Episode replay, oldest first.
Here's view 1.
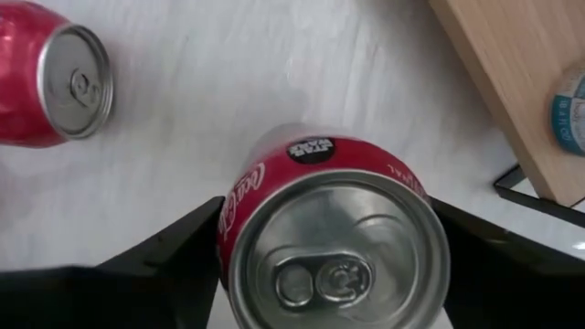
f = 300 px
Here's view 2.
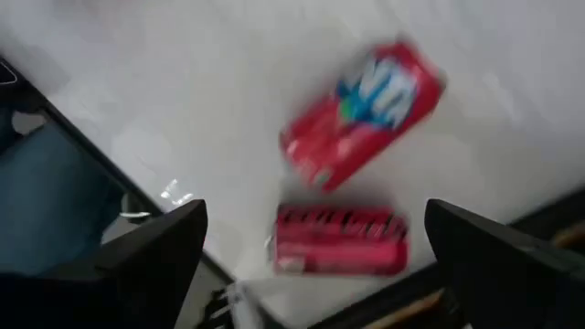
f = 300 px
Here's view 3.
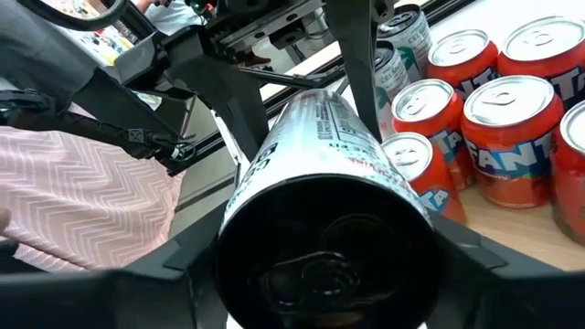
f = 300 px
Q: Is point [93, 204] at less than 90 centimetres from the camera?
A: no
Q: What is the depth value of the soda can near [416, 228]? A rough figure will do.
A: 7 centimetres
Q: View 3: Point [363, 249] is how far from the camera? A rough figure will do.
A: 7 centimetres
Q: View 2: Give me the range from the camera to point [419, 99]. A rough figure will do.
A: 20 centimetres
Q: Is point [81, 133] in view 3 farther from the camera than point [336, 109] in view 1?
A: yes
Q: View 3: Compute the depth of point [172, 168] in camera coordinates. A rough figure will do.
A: 89 centimetres
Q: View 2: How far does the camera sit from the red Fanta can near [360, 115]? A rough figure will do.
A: 21 centimetres
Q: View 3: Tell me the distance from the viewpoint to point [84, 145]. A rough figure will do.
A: 225 centimetres
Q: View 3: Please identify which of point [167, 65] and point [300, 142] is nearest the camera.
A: point [300, 142]
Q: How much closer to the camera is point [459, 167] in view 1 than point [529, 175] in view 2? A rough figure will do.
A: 7 centimetres
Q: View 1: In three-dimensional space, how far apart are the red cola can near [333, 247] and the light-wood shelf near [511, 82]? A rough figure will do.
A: 14 centimetres
